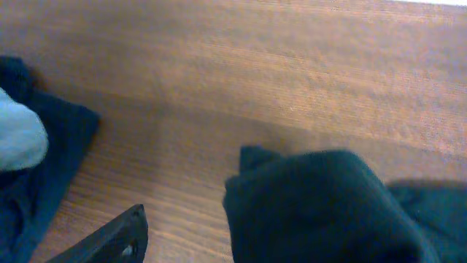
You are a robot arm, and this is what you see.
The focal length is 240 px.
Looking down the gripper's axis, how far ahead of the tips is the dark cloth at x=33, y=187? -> 5.7cm in the pointing direction.
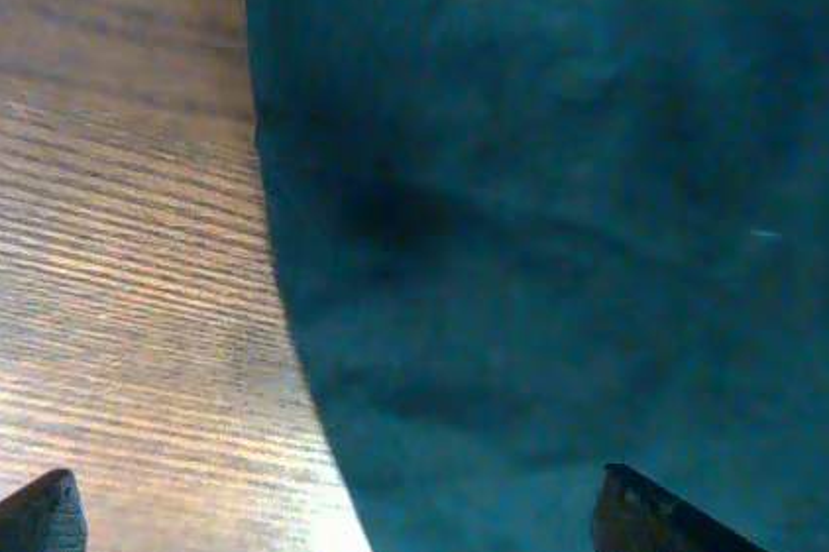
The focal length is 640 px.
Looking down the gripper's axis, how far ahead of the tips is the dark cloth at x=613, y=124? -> 5.5cm in the pointing direction.
